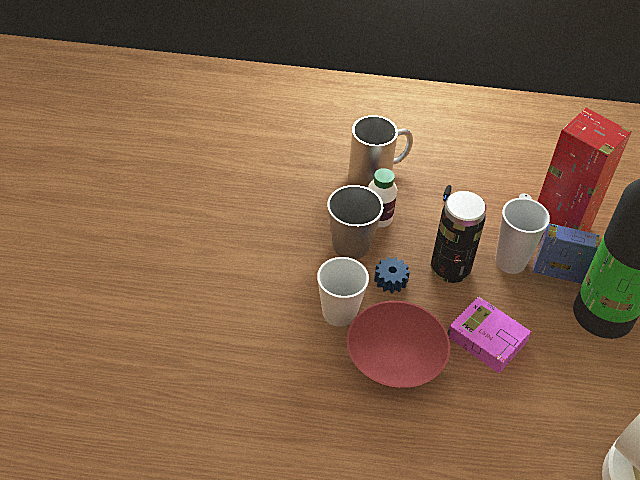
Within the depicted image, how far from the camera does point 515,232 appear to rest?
119.9cm

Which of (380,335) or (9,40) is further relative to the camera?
(9,40)

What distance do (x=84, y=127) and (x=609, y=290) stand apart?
0.884 m

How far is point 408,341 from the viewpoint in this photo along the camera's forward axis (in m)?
1.186

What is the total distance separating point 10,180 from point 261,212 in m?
0.407

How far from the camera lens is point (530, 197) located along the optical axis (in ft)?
4.518

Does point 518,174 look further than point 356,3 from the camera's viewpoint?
No

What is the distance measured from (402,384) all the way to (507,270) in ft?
0.877

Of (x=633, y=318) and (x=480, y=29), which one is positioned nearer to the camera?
(x=633, y=318)

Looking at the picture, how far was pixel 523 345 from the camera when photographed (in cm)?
118.9

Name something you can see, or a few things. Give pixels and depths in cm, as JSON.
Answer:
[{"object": "bowl", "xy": [398, 344], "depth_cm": 118.2}, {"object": "gear", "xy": [391, 274], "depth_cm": 123.8}]

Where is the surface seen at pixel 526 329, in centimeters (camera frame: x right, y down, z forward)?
(28.5, 12.4, 117.8)

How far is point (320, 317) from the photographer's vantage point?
121.2cm

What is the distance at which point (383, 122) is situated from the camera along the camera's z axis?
4.395ft

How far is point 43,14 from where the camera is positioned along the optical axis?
5.497ft

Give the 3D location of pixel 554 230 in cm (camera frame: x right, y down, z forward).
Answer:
(33.6, -1.4, 122.3)

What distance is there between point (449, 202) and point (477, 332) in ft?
0.599

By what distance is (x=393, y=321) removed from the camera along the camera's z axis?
1197 millimetres
